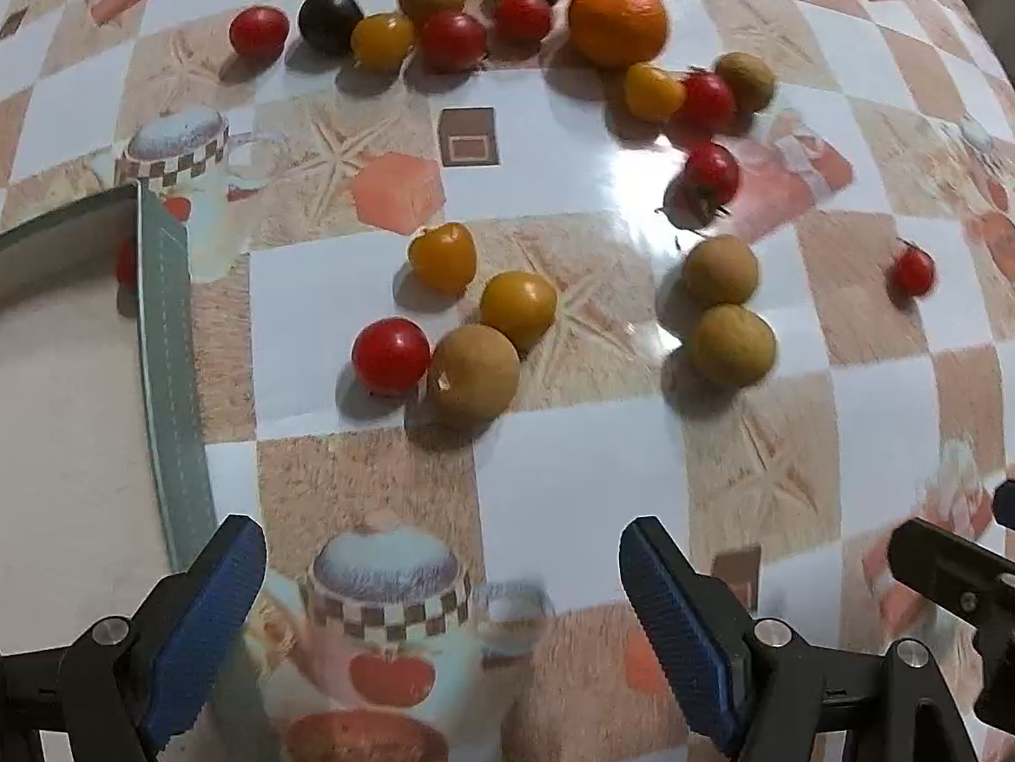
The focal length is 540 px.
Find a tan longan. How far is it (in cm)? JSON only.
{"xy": [473, 374], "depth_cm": 14.0}
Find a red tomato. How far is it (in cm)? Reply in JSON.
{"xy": [391, 354], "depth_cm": 14.4}
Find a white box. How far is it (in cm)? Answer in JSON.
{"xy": [29, 444], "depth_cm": 15.8}
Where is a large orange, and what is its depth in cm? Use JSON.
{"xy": [616, 21], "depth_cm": 15.0}
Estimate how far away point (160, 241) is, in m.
0.15
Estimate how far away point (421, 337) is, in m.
0.15
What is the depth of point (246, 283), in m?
0.17
